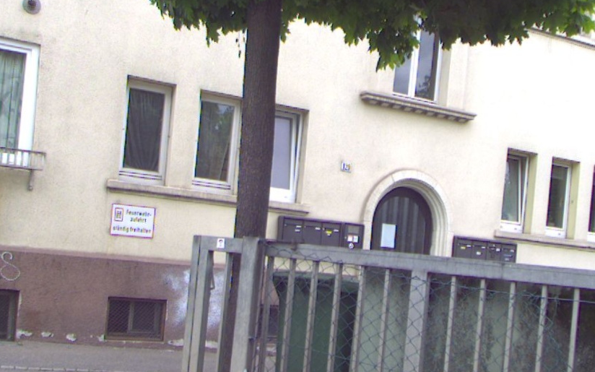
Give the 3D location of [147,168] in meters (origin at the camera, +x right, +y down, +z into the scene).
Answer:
(-1.75, -0.19, 8.35)

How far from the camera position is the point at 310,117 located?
29.5ft

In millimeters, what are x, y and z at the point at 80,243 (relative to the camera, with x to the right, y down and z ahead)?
(-2369, 611, 7740)

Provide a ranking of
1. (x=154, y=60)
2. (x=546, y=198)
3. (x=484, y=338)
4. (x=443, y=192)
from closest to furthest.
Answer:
(x=484, y=338)
(x=154, y=60)
(x=443, y=192)
(x=546, y=198)

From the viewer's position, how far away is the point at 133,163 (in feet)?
27.2

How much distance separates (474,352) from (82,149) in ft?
18.4

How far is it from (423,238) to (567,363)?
21.5 feet

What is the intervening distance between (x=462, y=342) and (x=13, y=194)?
18.3ft

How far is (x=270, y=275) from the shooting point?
3.82m

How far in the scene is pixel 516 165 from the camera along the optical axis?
1084 centimetres

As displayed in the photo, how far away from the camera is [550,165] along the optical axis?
1059 cm

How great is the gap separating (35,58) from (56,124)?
27.6 inches

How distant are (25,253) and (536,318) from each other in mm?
5750

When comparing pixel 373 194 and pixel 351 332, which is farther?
pixel 373 194

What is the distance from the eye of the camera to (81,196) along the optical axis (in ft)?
25.5

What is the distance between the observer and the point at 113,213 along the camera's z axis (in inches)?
312

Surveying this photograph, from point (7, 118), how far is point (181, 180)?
6.39 ft

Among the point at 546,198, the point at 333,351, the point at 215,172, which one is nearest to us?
the point at 333,351

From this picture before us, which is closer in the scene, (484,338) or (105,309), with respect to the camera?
(484,338)

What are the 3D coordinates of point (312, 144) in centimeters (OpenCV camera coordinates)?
(18, -48, 901)

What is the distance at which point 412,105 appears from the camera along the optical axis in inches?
373

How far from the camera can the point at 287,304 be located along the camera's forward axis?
13.1ft
